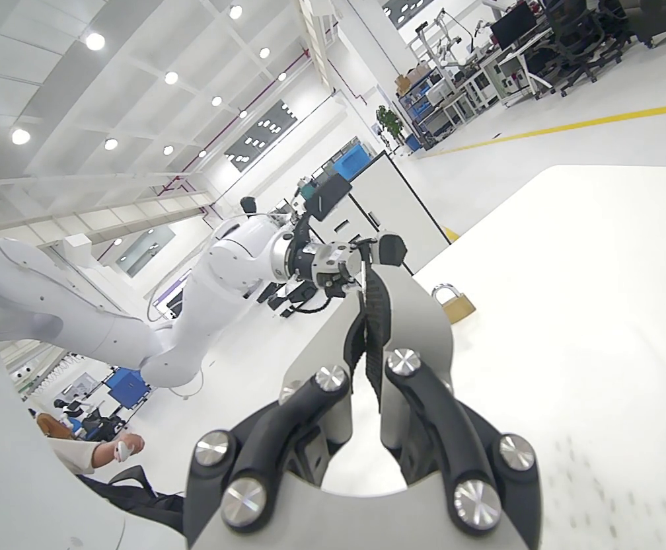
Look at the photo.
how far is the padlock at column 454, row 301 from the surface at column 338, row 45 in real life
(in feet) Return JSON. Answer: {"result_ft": 24.2}
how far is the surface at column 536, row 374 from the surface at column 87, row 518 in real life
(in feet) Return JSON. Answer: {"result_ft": 1.6}
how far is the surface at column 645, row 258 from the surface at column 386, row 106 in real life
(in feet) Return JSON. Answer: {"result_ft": 23.5}
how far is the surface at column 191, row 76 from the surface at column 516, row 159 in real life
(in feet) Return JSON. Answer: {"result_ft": 16.4}
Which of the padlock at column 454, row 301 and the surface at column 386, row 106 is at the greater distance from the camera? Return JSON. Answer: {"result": "surface at column 386, row 106"}
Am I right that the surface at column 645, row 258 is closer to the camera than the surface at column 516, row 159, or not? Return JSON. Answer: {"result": true}
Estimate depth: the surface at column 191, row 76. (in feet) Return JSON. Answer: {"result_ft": 16.7}
